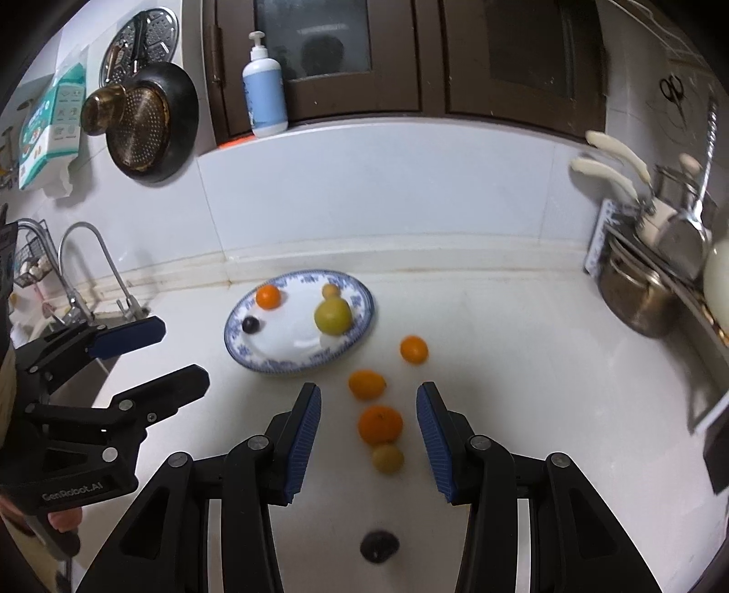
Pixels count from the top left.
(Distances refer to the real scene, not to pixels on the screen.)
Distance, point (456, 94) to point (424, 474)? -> ~524 mm
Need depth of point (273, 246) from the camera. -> ~463 mm
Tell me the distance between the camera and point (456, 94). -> ~338 mm
